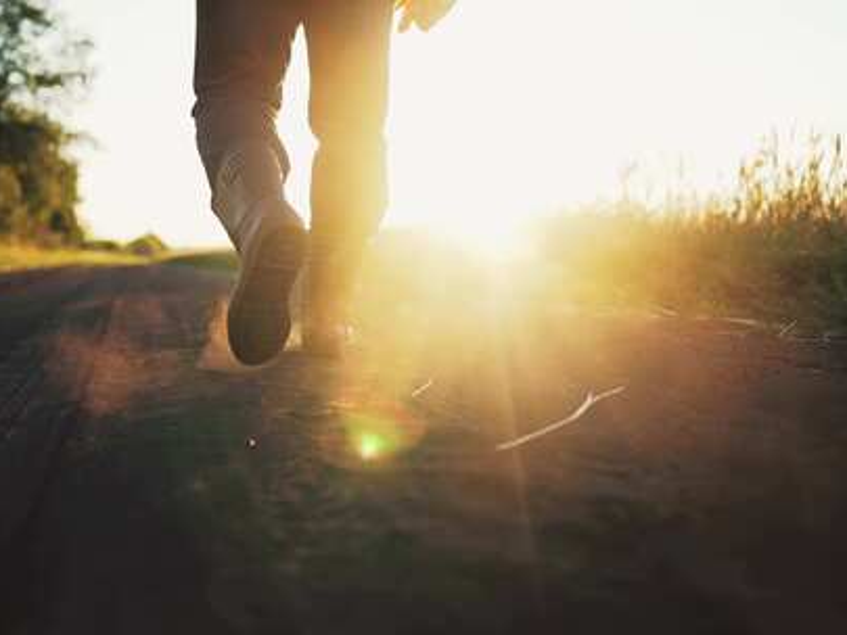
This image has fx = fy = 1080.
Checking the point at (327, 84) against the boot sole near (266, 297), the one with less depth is the boot sole near (266, 297).
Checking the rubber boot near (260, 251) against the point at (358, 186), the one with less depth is the rubber boot near (260, 251).
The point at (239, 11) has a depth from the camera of 6.4ft.
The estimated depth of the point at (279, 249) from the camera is 5.7ft.
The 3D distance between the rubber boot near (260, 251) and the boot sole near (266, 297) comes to 0.3ft.
